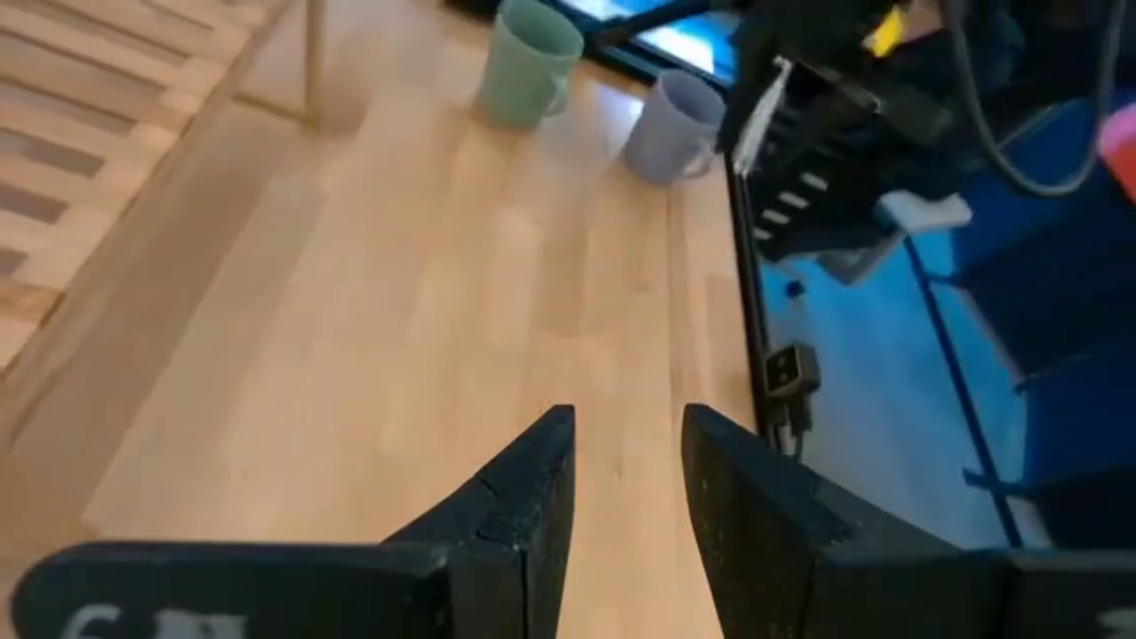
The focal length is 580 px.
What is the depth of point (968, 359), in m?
2.30
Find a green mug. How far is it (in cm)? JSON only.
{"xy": [538, 41], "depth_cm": 60.4}
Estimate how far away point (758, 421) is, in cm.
55.9
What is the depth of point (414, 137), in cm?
56.8
